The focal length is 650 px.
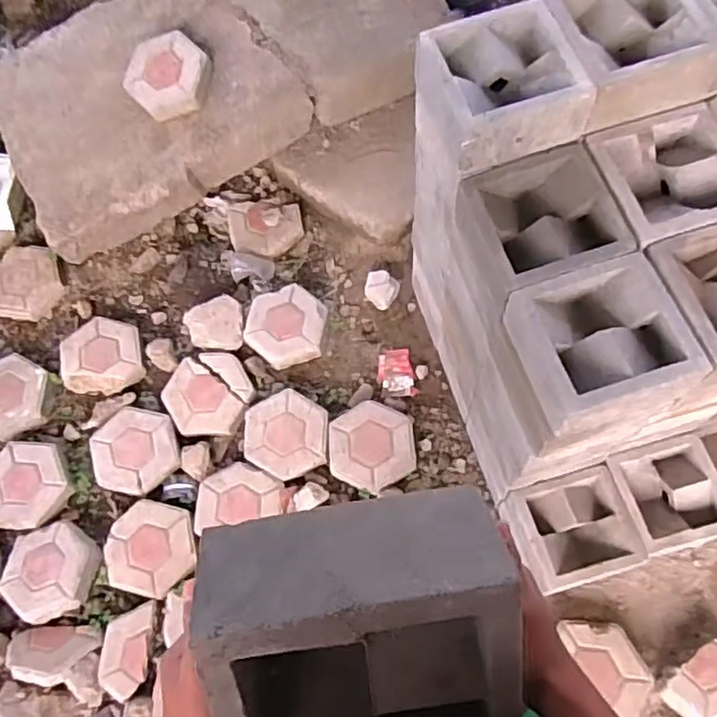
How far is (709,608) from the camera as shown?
1369mm

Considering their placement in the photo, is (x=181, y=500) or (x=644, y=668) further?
(x=181, y=500)

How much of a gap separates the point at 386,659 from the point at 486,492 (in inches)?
43.48

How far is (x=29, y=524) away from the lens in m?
1.499

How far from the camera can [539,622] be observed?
46.1cm

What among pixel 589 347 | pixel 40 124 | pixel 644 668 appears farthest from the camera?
pixel 40 124

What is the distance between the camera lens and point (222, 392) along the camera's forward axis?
5.099ft

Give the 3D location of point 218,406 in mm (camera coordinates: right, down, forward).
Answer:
(-337, 115, 1548)

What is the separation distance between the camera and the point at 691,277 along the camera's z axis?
91.7 centimetres

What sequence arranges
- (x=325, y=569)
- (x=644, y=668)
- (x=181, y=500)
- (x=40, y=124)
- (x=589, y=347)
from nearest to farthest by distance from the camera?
(x=325, y=569)
(x=589, y=347)
(x=644, y=668)
(x=181, y=500)
(x=40, y=124)

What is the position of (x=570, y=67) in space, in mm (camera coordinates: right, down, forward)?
(302, -413, 934)

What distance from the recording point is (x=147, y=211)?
1694 millimetres

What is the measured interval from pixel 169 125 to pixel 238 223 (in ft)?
0.967

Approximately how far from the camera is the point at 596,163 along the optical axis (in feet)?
3.213

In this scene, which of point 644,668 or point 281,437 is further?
point 281,437

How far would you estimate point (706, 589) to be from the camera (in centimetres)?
138.4

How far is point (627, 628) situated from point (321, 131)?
53.48 inches

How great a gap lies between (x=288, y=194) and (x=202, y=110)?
0.305 meters

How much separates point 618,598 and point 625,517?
235 millimetres

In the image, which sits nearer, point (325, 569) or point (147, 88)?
point (325, 569)

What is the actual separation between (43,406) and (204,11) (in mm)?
1071

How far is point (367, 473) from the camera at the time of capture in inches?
58.54

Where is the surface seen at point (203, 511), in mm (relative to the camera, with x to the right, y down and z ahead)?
(-354, 350, 1476)
